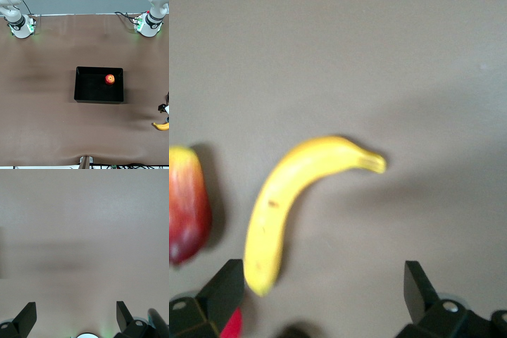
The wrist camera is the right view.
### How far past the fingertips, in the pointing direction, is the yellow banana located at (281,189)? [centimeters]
9.2

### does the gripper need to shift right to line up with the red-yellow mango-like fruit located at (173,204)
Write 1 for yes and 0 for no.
0

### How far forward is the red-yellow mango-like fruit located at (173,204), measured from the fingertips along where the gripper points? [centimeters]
9.2

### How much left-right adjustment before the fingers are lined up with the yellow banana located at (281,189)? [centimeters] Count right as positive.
-4.5

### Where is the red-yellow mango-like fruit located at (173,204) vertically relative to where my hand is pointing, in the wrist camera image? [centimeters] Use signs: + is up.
+2.4

